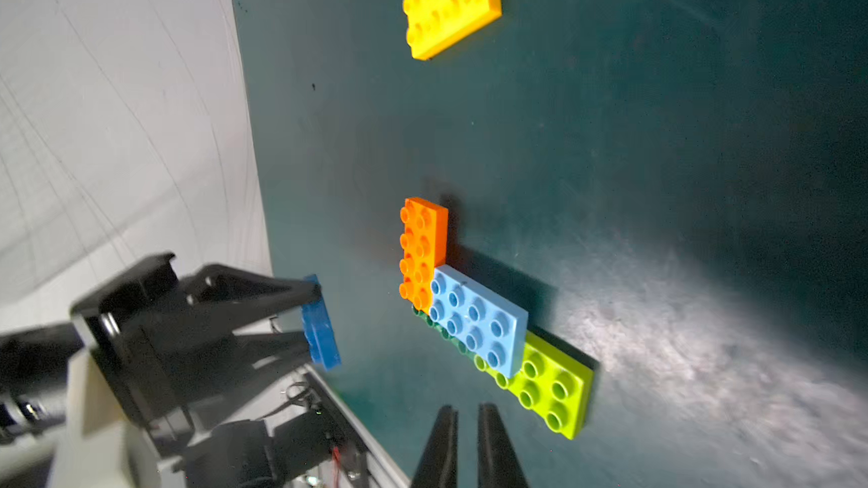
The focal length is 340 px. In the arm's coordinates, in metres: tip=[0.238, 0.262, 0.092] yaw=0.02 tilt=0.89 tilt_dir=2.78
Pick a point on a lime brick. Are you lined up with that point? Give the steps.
Lime brick: at (554, 392)
Where the gripper would land if lowered vertically: (599, 338)
Gap right in the picture ≈ -0.013 m
Gap up in the picture ≈ -0.025 m
Picture right, in the arm's axes = (cos(yaw), sin(yaw)) = (cos(0.02), sin(0.02)) = (1.000, 0.020)
Picture up, in the arm's axes = (-sin(yaw), cos(yaw)) = (-0.020, 1.000)
Move = gap right × picture right + gap up × picture up = -0.013 × (1.000, 0.020) + (-0.025) × (-0.020, 1.000) = (-0.012, -0.025) m
New position = tip + move = (0.238, 0.262) + (-0.012, -0.025) = (0.226, 0.237) m
Distance to move = √((-0.012)² + (-0.025)²) = 0.028 m
Lined up (within 0.02 m)? 0.028 ≥ 0.02, so no
